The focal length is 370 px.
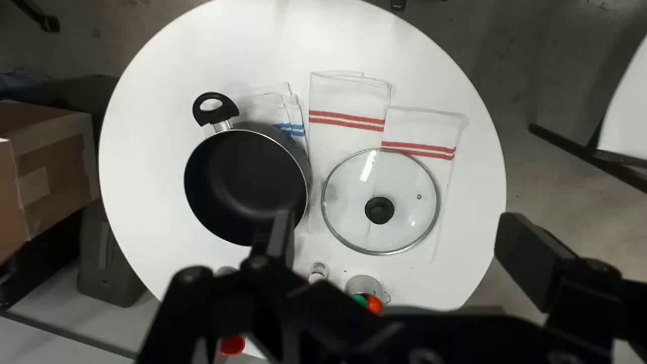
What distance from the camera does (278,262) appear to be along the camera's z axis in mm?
116

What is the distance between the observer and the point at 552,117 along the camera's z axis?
4.603 feet

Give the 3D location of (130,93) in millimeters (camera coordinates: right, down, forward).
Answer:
(-410, -189, 782)

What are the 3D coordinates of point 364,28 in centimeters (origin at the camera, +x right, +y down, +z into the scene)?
(7.2, -28.1, 67.1)

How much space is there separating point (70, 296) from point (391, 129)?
5.191 feet

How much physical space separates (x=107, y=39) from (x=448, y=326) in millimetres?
1877

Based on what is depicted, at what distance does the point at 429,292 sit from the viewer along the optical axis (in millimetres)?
867

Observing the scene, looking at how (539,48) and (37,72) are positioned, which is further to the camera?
(37,72)

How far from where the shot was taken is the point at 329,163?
77.6 cm

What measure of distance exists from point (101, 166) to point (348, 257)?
0.61 m

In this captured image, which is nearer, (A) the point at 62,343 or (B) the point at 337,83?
(B) the point at 337,83

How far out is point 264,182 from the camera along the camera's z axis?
2.667 feet

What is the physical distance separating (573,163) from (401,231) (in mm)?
1050

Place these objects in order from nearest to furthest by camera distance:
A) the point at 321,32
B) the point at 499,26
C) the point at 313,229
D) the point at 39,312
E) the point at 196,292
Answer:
1. the point at 196,292
2. the point at 321,32
3. the point at 313,229
4. the point at 499,26
5. the point at 39,312

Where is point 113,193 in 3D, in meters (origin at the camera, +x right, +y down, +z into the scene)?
(-0.501, 0.023, 0.880)

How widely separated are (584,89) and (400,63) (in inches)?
41.46

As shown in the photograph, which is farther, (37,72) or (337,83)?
(37,72)

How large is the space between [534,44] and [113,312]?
192.8 cm

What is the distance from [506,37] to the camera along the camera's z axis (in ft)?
4.34

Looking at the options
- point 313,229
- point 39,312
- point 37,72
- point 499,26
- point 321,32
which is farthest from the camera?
point 37,72

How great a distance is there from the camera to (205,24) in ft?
2.32

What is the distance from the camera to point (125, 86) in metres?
0.78

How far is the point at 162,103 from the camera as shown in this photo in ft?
2.56
